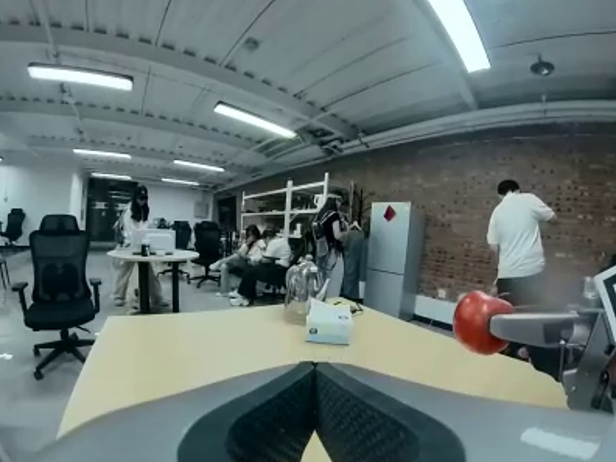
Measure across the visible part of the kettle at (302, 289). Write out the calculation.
Physical span ≈ 13.6 cm
Edge pixels: (287, 289), (326, 291)
Apparent span = √((326 - 287)² + (291 - 289)²) = 39 px
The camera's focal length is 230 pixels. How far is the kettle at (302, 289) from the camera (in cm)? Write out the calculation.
Depth = focal length · physical span / apparent span = 230 · 13.6 / 39 = 80.2 cm
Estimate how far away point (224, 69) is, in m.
2.030
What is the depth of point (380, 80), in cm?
216.1
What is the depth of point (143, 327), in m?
0.588
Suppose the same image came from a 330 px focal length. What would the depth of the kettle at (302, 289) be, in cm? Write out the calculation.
Depth = focal length · physical span / apparent span = 330 · 13.6 / 39 = 115.1 cm
